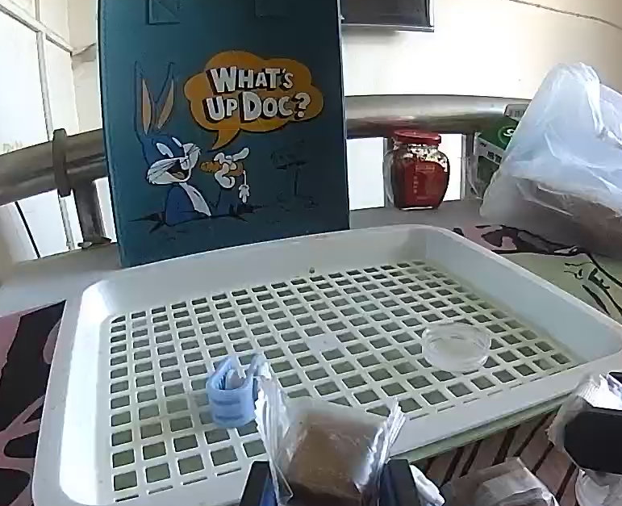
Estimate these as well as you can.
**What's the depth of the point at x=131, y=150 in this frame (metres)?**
Around 0.464 m.

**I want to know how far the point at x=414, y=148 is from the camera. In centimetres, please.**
Somewhere near 61.1 cm.

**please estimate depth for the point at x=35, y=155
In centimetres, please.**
It's about 50.1 cm away.

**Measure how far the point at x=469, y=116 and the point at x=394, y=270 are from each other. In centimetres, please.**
About 37.9 cm apart.

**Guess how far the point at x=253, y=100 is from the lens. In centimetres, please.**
Somewhere near 50.0 cm.

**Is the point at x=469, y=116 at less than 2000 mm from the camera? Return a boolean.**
True

